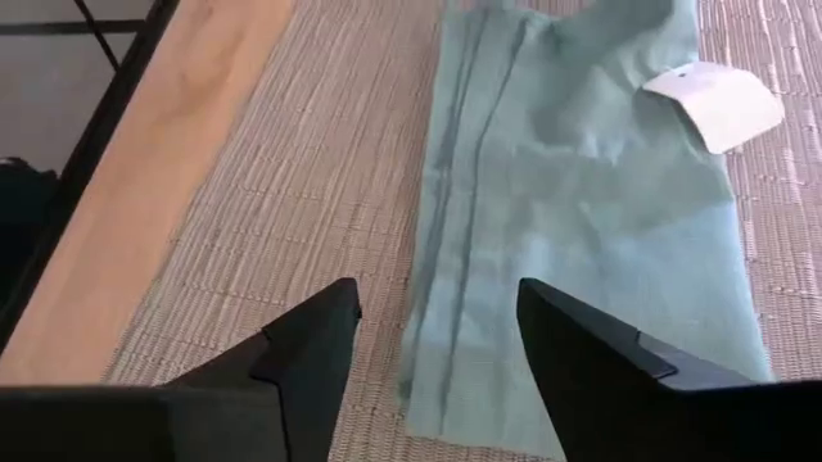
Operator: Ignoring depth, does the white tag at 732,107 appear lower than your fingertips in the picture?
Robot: no
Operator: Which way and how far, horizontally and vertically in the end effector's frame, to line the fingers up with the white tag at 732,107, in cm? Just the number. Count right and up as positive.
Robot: 12.5, 4.4
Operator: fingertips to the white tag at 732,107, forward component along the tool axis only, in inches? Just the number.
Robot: 3.4
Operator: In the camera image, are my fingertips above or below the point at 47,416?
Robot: above
